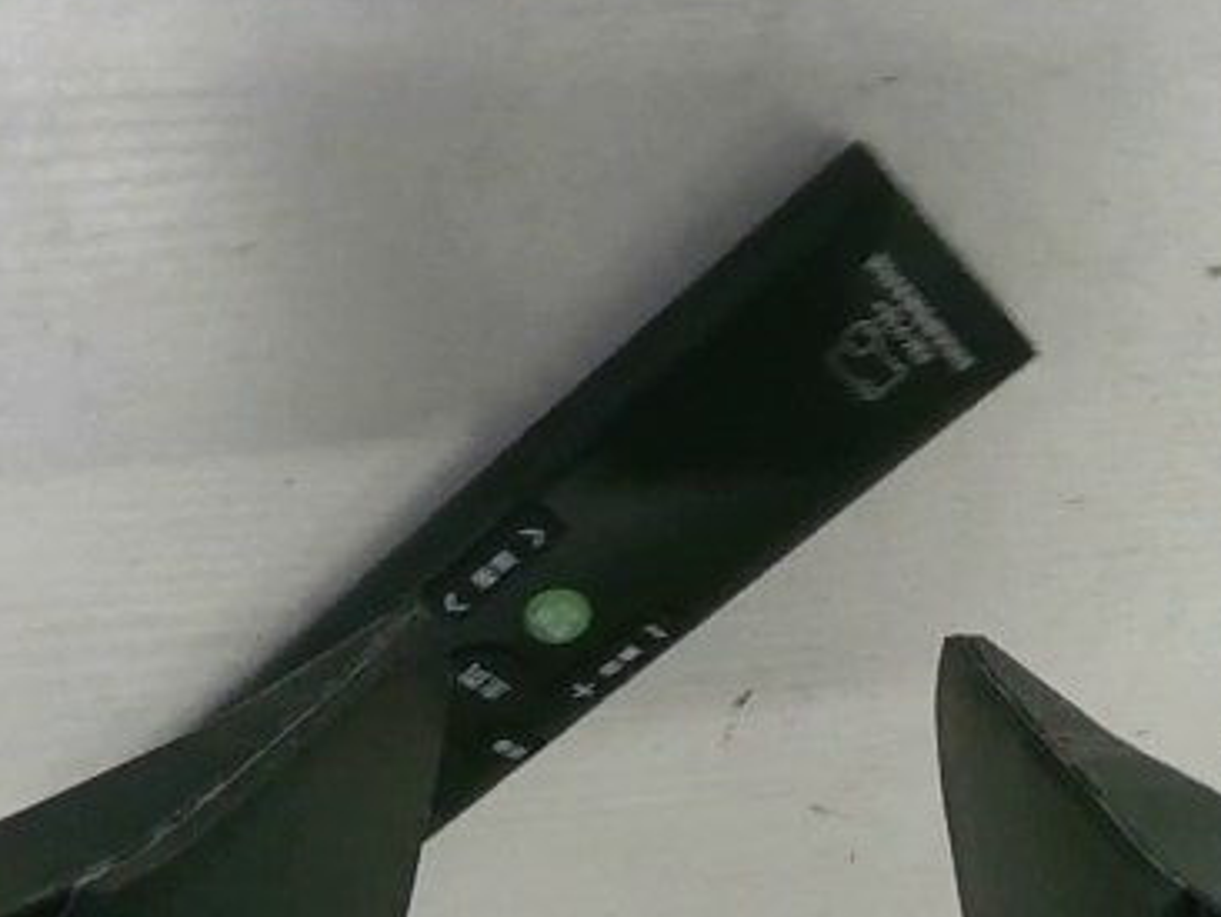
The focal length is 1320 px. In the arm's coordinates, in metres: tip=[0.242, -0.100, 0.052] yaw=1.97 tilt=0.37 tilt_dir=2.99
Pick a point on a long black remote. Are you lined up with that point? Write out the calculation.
Long black remote: at (839, 338)
Going straight down, the gripper lands at: (652, 518)
Error right in the picture ≈ 0.024 m
Error up in the picture ≈ 0.024 m
Picture right, in the arm's axes = (cos(yaw), sin(yaw)) = (cos(1.97), sin(1.97)) = (-0.389, 0.921)
Picture up, in the arm's axes = (-sin(yaw), cos(yaw)) = (-0.921, -0.389)
Move = error right × picture right + error up × picture up = 0.024 × (-0.389, 0.921) + 0.024 × (-0.921, -0.389) = (-0.031, 0.013) m
New position = tip + move = (0.242, -0.100) + (-0.031, 0.013) = (0.211, -0.087) m
Length of the move = √((-0.031)² + 0.013²) = 0.034 m
Lined up (within 0.02 m)? 0.034 ≥ 0.02, so no
